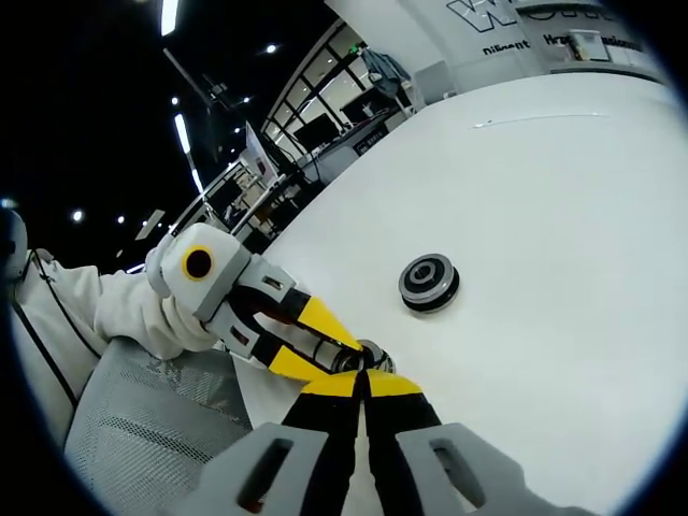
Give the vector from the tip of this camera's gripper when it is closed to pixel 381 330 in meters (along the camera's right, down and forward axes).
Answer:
(0.015, -0.012, 0.040)

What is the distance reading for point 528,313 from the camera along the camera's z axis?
10.1 centimetres

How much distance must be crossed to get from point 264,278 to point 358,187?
13.54 inches

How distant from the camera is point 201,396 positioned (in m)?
0.200

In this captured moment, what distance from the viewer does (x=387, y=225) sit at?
27.4 centimetres

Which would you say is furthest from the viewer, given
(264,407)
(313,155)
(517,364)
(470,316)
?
(313,155)

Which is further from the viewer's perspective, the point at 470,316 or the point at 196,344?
the point at 196,344

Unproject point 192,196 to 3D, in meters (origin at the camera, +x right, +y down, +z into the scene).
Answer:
(-4.099, -1.719, 4.473)

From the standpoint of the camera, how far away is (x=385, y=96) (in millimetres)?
1994

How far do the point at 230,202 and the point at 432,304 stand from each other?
406.4 centimetres

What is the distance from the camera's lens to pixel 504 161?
0.209 m

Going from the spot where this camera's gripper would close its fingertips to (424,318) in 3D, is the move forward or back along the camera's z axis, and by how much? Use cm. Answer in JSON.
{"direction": "forward", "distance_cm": 2.4}

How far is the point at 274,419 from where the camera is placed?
0.514 ft

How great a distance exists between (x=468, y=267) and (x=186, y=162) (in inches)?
204.69

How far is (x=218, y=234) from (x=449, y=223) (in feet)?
0.679

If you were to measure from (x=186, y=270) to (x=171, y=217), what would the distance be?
20.666 ft

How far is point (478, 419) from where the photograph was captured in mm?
80

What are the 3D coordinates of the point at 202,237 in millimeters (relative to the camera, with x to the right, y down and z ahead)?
(-121, -22, 150)

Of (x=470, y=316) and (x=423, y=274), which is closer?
(x=470, y=316)

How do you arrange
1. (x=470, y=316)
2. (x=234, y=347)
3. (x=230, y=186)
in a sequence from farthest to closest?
(x=230, y=186) → (x=234, y=347) → (x=470, y=316)

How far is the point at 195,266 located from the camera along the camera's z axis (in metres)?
0.146

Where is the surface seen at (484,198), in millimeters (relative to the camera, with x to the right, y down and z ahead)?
(127, -65, 193)

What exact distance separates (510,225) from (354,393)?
166 mm

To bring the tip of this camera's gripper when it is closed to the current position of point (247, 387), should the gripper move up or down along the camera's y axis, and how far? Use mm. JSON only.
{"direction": "down", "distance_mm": 81}

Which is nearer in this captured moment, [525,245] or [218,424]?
[525,245]

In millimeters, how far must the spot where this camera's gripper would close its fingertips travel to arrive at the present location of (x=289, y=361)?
48

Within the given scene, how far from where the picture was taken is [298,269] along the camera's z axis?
13.78 inches
